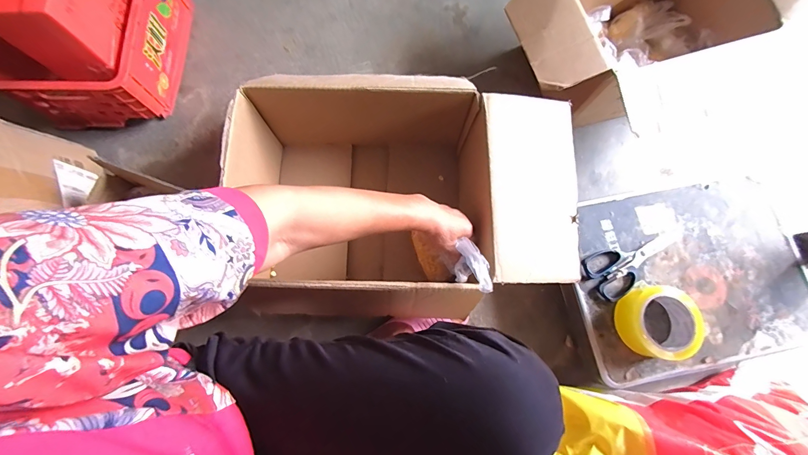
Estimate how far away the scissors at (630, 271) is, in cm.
59.8
